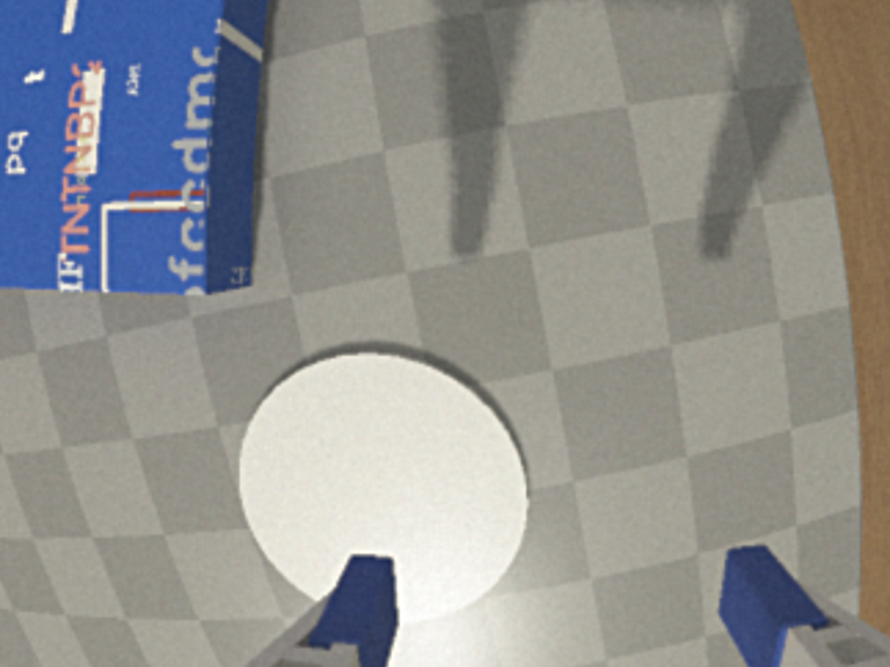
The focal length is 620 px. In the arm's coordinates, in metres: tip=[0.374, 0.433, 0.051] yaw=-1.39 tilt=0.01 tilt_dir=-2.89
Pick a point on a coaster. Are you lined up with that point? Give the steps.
Coaster: pixel (384, 480)
Going straight down, the gripper lands at: (541, 454)
Offset right in the image ≈ -0.047 m
Offset up in the image ≈ -0.008 m
Image right, in the arm's axes = (cos(yaw), sin(yaw)) = (cos(-1.39), sin(-1.39)) = (0.180, -0.984)
Image up, in the arm's axes = (-sin(yaw), cos(yaw)) = (0.984, 0.180)
Move = offset right × image right + offset up × image up = -0.047 × (0.180, -0.984) + (-0.008) × (0.984, 0.180) = (-0.016, 0.045) m
Target = tip + move = (0.374, 0.433) + (-0.016, 0.045) = (0.358, 0.478) m
Length of the move = √((-0.016)² + 0.045²) = 0.048 m
Lined up (within 0.02 m)? 0.048 ≥ 0.02, so no
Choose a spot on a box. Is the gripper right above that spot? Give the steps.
Box: pixel (111, 59)
Going straight down, the gripper lands at: (541, 454)
Offset right in the image ≈ -0.122 m
Offset up in the image ≈ 0.116 m
Image right, in the arm's axes = (cos(yaw), sin(yaw)) = (cos(-1.39), sin(-1.39)) = (0.180, -0.984)
Image up, in the arm's axes = (-sin(yaw), cos(yaw)) = (0.984, 0.180)
Move = offset right × image right + offset up × image up = -0.122 × (0.180, -0.984) + 0.116 × (0.984, 0.180) = (0.092, 0.141) m
Target = tip + move = (0.374, 0.433) + (0.092, 0.141) = (0.466, 0.574) m
Length of the move = √(0.092² + 0.141²) = 0.168 m
Lined up (within 0.02 m)? 0.168 ≥ 0.02, so no
